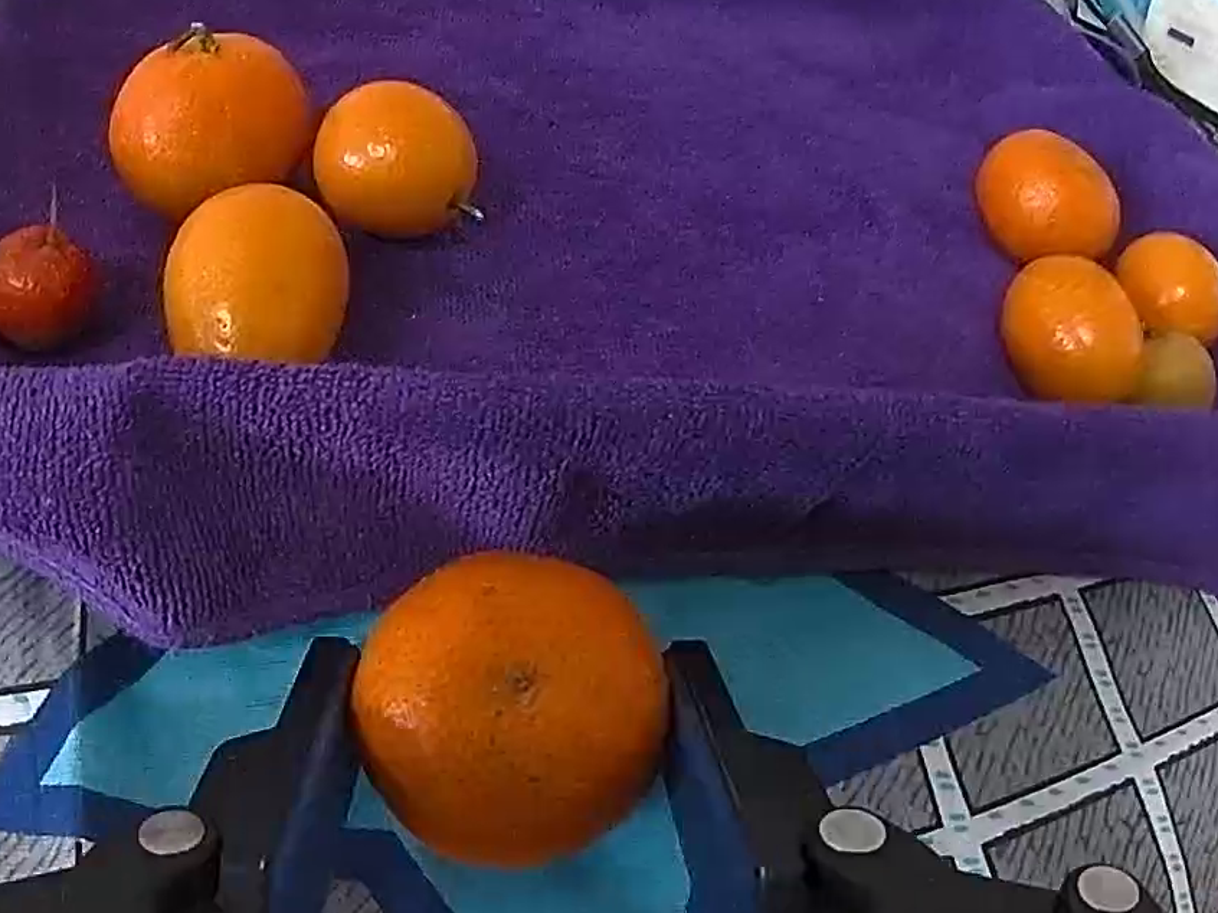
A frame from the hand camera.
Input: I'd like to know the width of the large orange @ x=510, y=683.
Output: ~38 millimeters
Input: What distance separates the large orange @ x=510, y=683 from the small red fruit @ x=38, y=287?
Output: ~106 millimeters
